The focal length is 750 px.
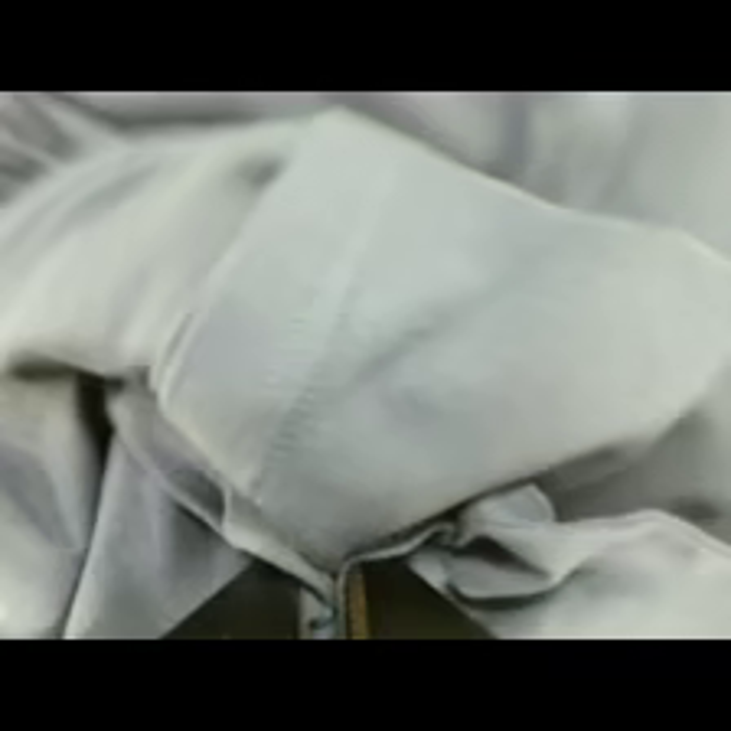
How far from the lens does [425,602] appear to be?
14.6cm
